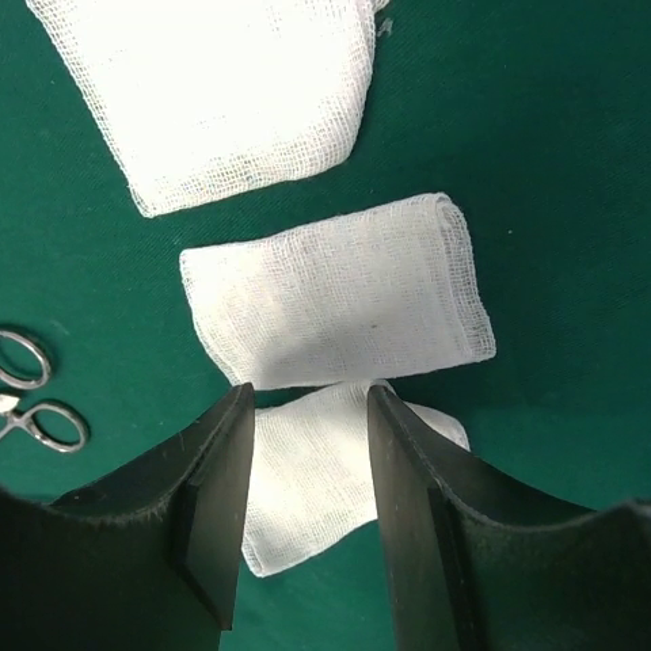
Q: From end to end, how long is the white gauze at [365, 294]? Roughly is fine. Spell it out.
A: Eight centimetres
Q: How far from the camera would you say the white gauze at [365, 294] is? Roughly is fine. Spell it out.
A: Thirteen centimetres
